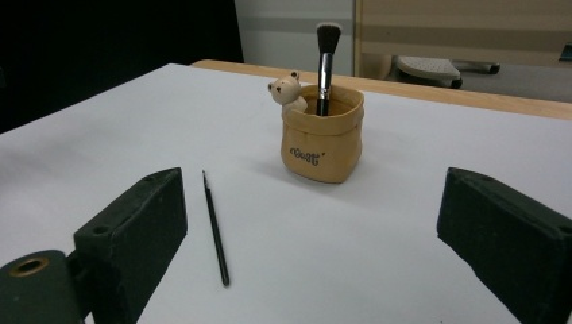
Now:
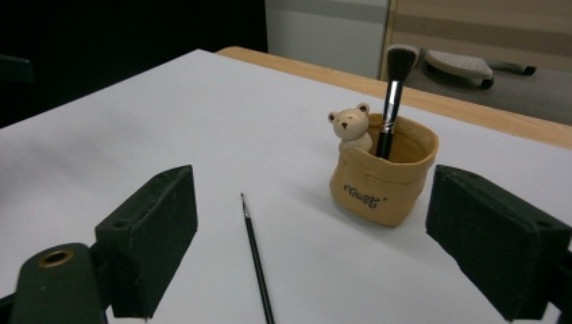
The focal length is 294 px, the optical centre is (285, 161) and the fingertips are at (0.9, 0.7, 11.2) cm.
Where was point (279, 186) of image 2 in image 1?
[237, 163]
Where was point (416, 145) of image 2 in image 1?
[349, 107]
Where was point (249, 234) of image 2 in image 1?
[209, 202]
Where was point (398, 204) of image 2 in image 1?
[337, 158]
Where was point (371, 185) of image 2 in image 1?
[310, 142]
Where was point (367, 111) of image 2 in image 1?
[297, 77]
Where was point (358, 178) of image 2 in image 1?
[298, 139]
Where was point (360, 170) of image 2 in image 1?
[299, 130]
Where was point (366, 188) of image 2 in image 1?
[306, 146]
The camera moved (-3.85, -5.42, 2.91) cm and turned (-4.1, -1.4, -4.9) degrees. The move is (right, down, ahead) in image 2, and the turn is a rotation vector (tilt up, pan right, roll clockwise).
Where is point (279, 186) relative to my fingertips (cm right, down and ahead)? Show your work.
Match in image 1: (237, 163)
Lens distortion: small
Corrected for the turn = (237, 163) rotated by (4.1, 1.4, 4.9) degrees = (245, 138)
Parallax in y = 138 − 186 = -48 px
Pixels from centre = 138 − 161 = -23 px
Depth = (focal length × move down − pixels from centre × move ahead) / parallax = (294 × (-5.42) − (-23) × 2.91) / (-48) = (-1593.48 − (-66.93)) / (-48) = -1526.55 / (-48) = 31.8 cm
Right of the camera = (x − centre x) × depth / focal length = (279 − 285) × 31.8 / 294 = -0.6 cm
Down from the camera = (y − centre y) × depth / focal length = (186 − 161) × 31.8 / 294 = 2.7 cm
Offset = (right, down, depth) − fingertips = (-0.6, 2.7, 31.8) − (0.9, 0.7, 11.2) = (-1.5, 2.0, 20.6) cm
Is that point where the fingertips would close? no
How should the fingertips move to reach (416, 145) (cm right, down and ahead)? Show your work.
Match in image 1: (349, 107)
Lens distortion: small
Corrected for the turn = (349, 107) rotated by (4.1, 1.4, 4.9) degrees = (363, 91)
Parallax in y = 91 − 145 = -54 px
Pixels from centre = 91 − 161 = -70 px
Depth = (focal length × move down − pixels from centre × move ahead) / parallax = (294 × (-5.42) − (-70) × 2.91) / (-54) = (-1593.48 − (-203.7)) / (-54) = -1389.78 / (-54) = 25.7 cm
Right of the camera = (x − centre x) × depth / focal length = (416 − 285) × 25.7 / 294 = 11.5 cm
Down from the camera = (y − centre y) × depth / focal length = (145 − 161) × 25.7 / 294 = -1.4 cm
Offset = (right, down, depth) − fingertips = (11.5, -1.4, 25.7) − (0.9, 0.7, 11.2) = (10.6, -2.1, 14.5) cm
Is that point where the fingertips would close? no
